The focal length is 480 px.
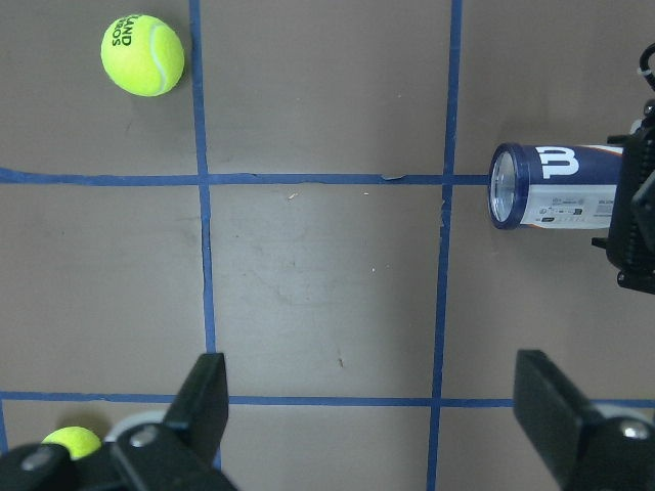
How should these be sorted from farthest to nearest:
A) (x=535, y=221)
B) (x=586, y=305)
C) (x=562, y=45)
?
(x=586, y=305) → (x=562, y=45) → (x=535, y=221)

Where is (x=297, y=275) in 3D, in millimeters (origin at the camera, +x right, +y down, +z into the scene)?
(-39, 32, 488)

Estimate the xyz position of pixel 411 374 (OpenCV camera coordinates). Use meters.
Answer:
(0.081, 0.139, 0.508)

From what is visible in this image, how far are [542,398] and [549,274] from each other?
1.298 ft

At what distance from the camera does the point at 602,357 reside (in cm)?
50.2

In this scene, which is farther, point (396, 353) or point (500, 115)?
point (396, 353)

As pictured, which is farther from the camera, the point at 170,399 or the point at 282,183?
the point at 170,399

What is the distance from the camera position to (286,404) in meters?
0.517

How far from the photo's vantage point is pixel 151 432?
10.0 centimetres

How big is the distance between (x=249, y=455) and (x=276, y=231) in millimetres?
255

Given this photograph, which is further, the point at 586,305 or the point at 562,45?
the point at 586,305

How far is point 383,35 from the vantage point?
17.34 inches

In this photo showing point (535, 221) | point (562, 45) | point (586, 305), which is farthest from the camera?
point (586, 305)

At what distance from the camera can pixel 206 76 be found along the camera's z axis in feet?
1.475

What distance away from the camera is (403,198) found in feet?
1.544

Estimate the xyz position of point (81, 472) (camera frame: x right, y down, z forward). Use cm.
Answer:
(-5.2, 4.6, 9.7)

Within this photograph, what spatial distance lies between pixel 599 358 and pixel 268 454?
370 millimetres

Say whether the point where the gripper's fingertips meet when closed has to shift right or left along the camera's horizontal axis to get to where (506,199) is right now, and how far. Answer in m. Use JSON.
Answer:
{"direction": "right", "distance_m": 0.135}

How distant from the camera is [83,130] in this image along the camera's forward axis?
46.1 cm

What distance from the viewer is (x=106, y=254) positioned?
0.485m

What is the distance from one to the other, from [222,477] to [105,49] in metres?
0.407

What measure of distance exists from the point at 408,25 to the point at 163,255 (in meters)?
0.325

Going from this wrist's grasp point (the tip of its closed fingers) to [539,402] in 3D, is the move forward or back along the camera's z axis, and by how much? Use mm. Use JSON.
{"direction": "back", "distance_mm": 34}

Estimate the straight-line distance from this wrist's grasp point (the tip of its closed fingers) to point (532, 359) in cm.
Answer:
5.1

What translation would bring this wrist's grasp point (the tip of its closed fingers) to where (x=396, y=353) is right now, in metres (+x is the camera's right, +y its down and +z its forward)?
(0.053, 0.077, 0.345)

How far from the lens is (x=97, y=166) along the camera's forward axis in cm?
46.8

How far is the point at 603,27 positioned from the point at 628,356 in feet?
1.083
